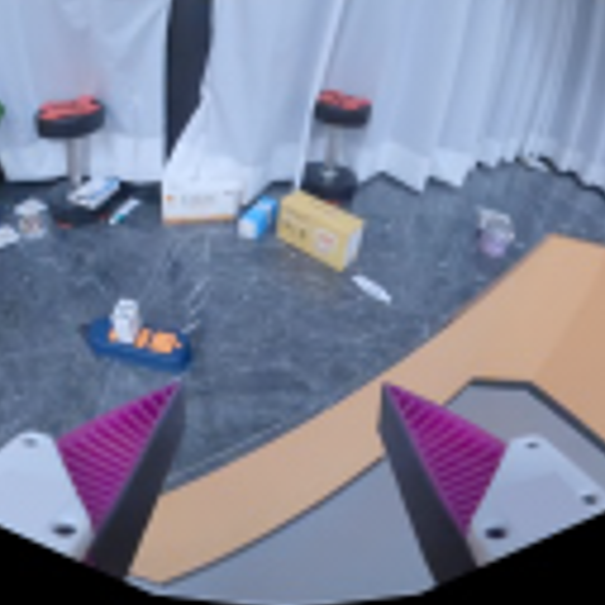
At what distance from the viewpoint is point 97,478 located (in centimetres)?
9.3

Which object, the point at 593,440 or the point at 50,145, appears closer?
the point at 50,145

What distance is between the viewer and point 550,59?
129.2 cm

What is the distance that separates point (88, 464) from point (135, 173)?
927 millimetres

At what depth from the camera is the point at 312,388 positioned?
0.648m

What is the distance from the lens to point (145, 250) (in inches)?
32.72

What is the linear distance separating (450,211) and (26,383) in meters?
1.119

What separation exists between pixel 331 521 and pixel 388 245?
89.7cm

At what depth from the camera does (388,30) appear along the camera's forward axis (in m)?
0.840

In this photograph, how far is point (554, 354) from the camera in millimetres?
1579

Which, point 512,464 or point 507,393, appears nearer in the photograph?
point 512,464

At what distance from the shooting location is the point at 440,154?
3.901 ft

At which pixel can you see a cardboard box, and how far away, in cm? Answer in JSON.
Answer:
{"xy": [321, 231], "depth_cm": 84.6}

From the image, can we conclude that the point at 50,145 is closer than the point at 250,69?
No

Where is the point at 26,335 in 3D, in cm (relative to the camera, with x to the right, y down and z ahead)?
(-47.2, 7.8, 60.5)

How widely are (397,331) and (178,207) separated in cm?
54.7

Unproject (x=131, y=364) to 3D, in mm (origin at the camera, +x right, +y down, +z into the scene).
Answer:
(-267, 105, 617)

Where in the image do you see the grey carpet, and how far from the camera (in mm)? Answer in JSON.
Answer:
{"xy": [278, 297], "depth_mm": 787}

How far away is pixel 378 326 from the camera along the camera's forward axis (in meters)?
0.770
